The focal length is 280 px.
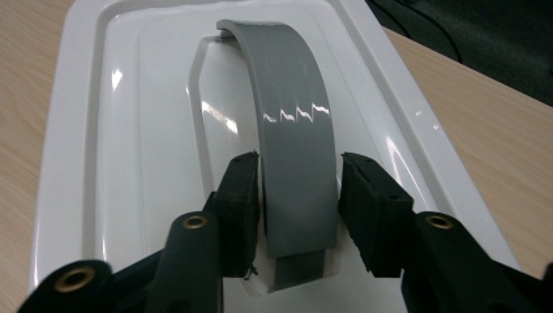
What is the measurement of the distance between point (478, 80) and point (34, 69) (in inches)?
19.51

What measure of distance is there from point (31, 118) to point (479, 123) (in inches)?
17.94

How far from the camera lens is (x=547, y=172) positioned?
283 millimetres

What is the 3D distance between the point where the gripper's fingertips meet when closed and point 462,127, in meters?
0.272

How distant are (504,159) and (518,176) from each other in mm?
20

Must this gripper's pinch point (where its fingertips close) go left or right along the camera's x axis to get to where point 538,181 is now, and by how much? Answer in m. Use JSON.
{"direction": "right", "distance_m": 0.249}

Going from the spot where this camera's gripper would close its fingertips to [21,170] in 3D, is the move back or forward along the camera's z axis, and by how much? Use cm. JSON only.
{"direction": "forward", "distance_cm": 13.2}

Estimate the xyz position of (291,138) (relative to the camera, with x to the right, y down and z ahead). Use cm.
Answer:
(0.5, -0.5, 9.0)

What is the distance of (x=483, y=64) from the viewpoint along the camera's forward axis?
1258mm

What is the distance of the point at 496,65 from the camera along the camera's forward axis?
4.130ft

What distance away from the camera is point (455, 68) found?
1.124ft

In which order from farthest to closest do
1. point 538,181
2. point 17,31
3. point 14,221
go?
point 17,31
point 538,181
point 14,221

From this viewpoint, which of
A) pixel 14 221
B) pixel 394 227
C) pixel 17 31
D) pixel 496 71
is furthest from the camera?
pixel 496 71

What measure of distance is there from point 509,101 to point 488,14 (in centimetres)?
150.6

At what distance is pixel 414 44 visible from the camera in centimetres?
35.5

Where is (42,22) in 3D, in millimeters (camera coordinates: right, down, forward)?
(-269, -154, 325)

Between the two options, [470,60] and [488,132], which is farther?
[470,60]

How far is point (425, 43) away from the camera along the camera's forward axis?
1290 millimetres

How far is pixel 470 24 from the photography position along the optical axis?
1378 mm

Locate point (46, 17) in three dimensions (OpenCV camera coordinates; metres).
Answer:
(-0.268, -0.162, 0.329)

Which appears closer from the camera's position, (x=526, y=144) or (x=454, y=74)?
(x=526, y=144)

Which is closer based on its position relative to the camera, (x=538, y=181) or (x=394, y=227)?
(x=394, y=227)

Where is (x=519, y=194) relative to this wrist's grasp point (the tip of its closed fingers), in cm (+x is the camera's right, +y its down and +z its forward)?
(22.4, 3.1, 15.7)

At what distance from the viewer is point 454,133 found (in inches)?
11.69

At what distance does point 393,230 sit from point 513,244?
0.251 meters

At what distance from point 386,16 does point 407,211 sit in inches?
60.40

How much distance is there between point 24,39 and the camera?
0.312 metres
